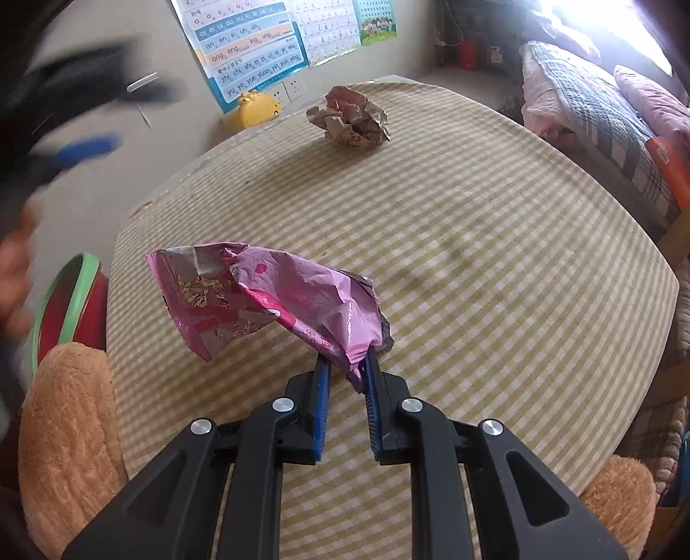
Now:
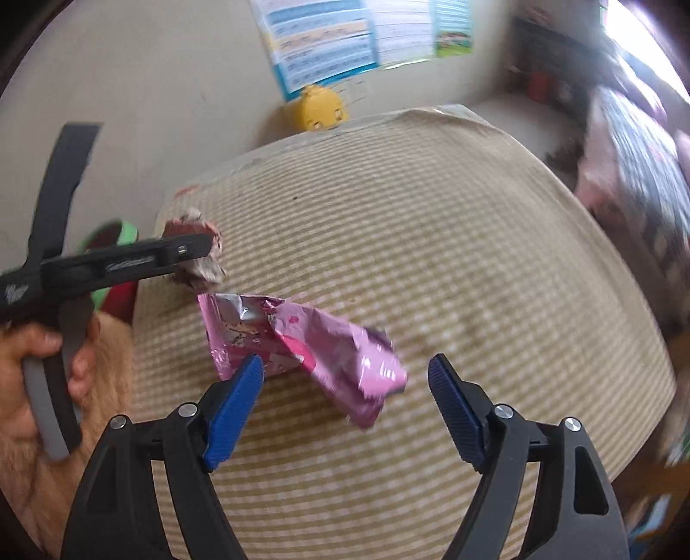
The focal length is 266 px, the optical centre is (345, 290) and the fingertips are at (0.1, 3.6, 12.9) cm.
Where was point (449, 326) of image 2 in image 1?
[432, 255]
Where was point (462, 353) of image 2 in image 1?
[454, 278]
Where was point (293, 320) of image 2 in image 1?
[260, 270]
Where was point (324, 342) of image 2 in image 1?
[300, 294]
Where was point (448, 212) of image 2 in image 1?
[401, 158]
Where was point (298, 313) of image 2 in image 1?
[266, 260]
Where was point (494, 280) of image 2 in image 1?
[464, 205]
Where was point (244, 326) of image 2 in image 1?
[204, 281]
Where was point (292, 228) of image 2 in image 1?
[247, 208]
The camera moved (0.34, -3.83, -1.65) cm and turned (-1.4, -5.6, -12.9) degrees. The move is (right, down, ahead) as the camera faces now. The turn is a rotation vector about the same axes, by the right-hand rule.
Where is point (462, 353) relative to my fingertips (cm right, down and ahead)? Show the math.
In image 1: (454, 278)
Lens distortion: too large to triangulate
Depth by eye: about 16.9 cm
Right of the camera: about 8.2 cm
Down from the camera: about 4.4 cm
Offset = (right, down, depth) - fingertips = (8.2, 4.4, 16.9) - (0.1, 3.6, 12.9) = (8.1, 0.8, 4.0) cm
Between the fingers? no
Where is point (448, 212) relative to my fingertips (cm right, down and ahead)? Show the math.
In image 1: (401, 158)
Lens distortion: too large to triangulate
Depth by eye: about 23.1 cm
Right of the camera: about 9.8 cm
Down from the camera: about -7.4 cm
Offset = (right, down, depth) - fingertips = (9.8, -7.4, 23.1) - (0.1, 3.6, 12.9) = (9.7, -11.0, 10.2) cm
Between the fingers? no
